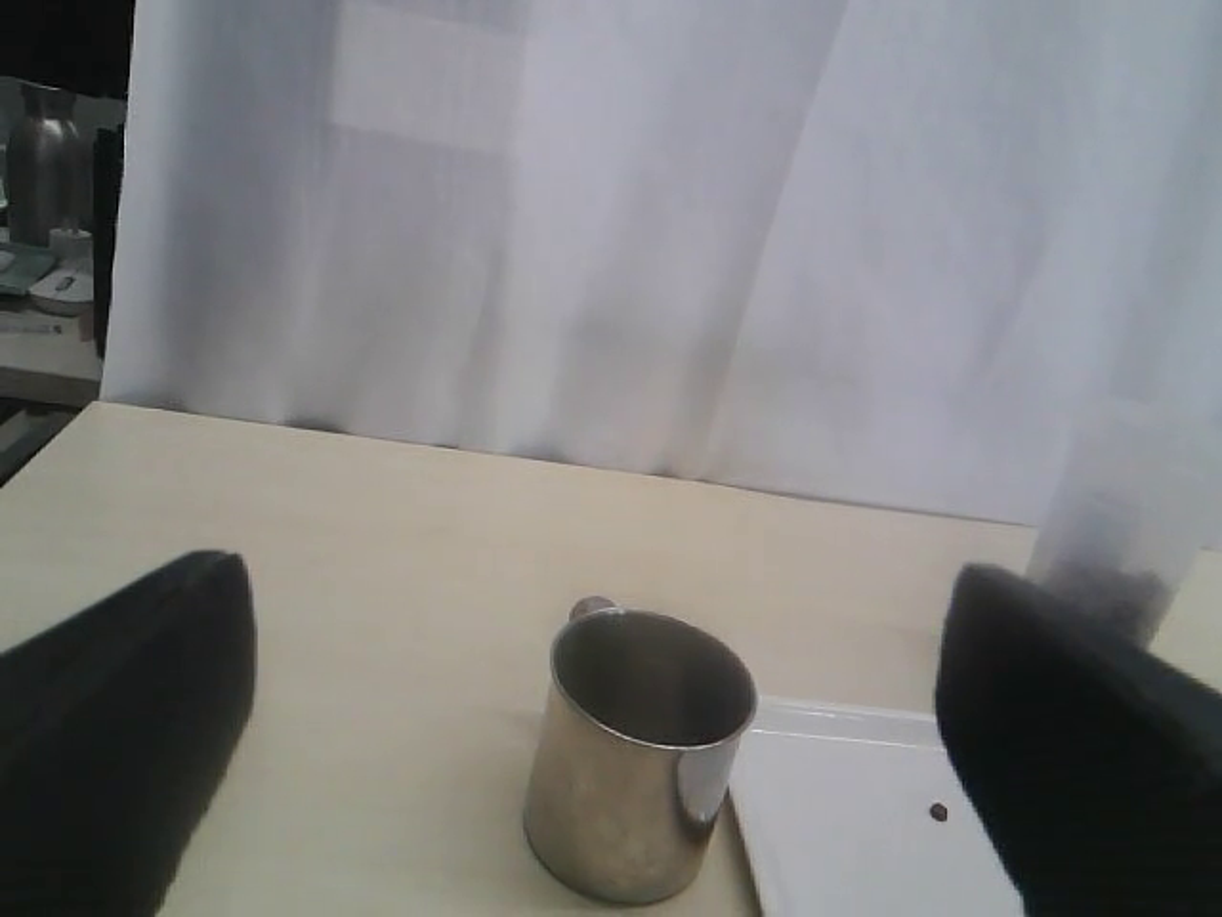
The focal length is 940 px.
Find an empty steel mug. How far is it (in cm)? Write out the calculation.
Position in the image: (640, 755)
Opposite edges: (541, 725), (726, 791)
Size in pixels = sqrt((726 - 541)^2 + (791 - 725)^2) = 196 px
Physical size: about 7.4 cm
Distance = focal length * physical size / size in pixels = 940 * 7.4 / 196 = 35.5 cm
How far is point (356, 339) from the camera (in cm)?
65.4
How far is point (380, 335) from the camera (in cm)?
65.4
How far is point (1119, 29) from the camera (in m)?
0.621
